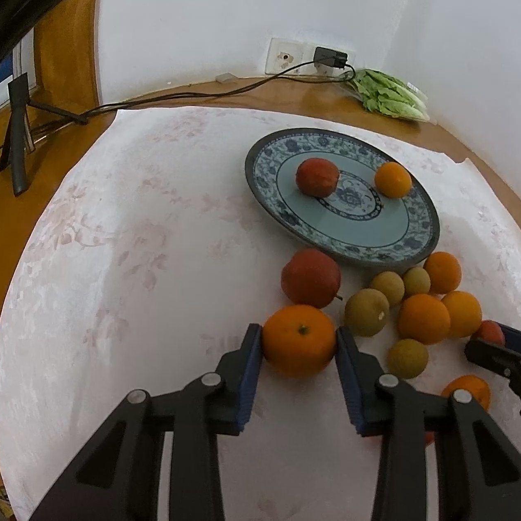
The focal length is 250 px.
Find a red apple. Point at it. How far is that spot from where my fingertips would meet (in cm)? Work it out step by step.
Where the fingertips would meet: pixel (296, 333), depth ≈ 13.1 cm
Red apple: pixel (318, 178), depth ≈ 17.7 cm
Ahead = object depth − fingertip depth = 17.7 − 13.1 = 4.6 cm
Right of the fingertips ≈ 1.5 cm
Down from the fingertips ≈ -10.0 cm
Total distance = √(ahead² + right² + down²) = √(4.6² + 1.5² + (-10.0)²) = 11.1 cm
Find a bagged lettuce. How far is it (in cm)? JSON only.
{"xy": [390, 96], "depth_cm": 40.0}
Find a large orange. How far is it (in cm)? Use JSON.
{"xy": [299, 348], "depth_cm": 10.3}
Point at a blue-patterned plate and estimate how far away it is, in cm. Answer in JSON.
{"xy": [266, 192], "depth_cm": 17.8}
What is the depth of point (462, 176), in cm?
32.7
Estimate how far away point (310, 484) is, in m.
0.09
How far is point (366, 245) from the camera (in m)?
0.18
